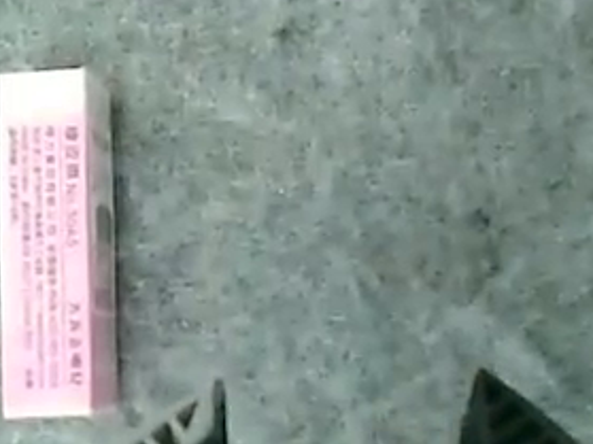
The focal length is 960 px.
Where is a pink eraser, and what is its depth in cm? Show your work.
Location: (54, 245)
Endpoints: (54, 69), (59, 417)
Span in pixels = sqrt((59 - 54)**2 + (417 - 69)**2) = 348 px
Real span ~ 6.0 cm
Distance = focal length * real span / span in pixels = 960 * 6.0 / 348 = 16.6 cm
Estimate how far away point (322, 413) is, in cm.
16.6
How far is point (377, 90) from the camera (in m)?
0.167
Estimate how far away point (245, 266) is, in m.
0.168
